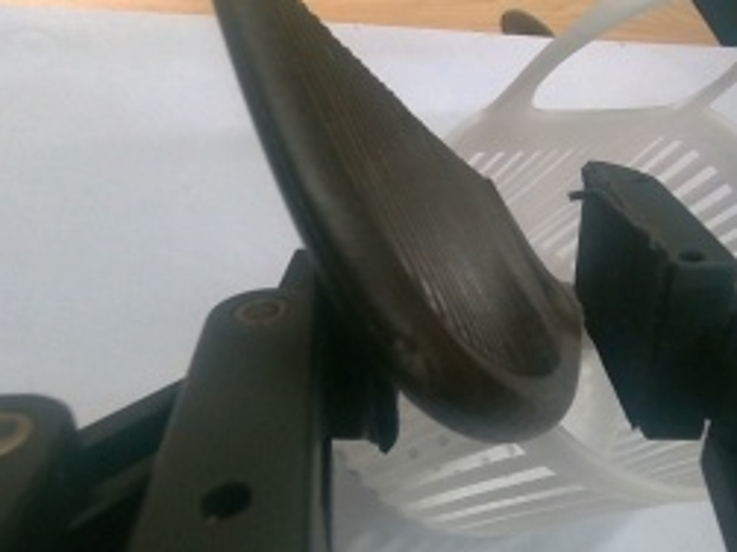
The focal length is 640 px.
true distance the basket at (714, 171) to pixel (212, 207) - 6.3in
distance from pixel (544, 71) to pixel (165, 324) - 4.8in
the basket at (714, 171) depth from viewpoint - 7.6in
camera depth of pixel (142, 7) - 10.0in
